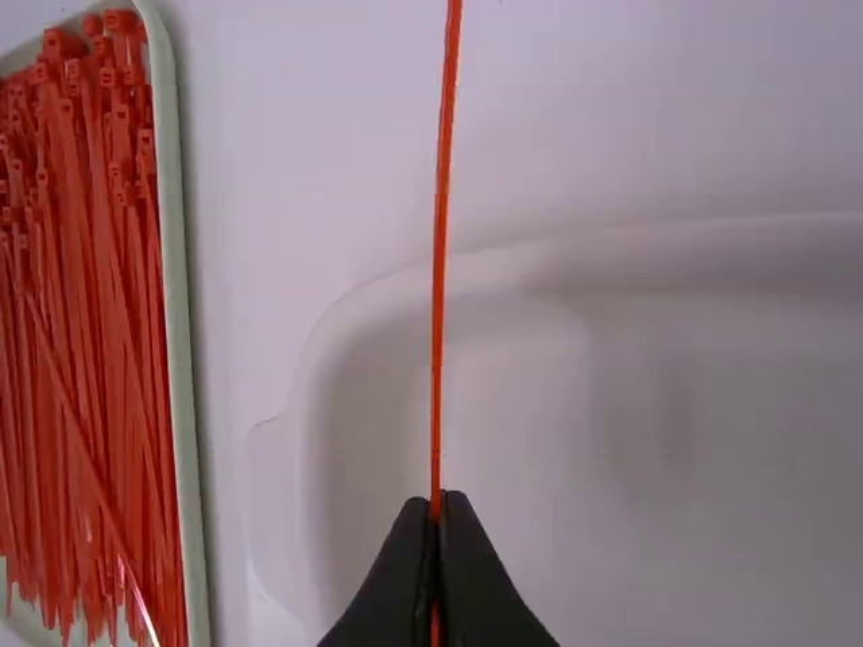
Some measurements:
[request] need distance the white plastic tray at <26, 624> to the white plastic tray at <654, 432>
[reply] About 46.0 cm
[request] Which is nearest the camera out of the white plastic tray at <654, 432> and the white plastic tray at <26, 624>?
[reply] The white plastic tray at <654, 432>
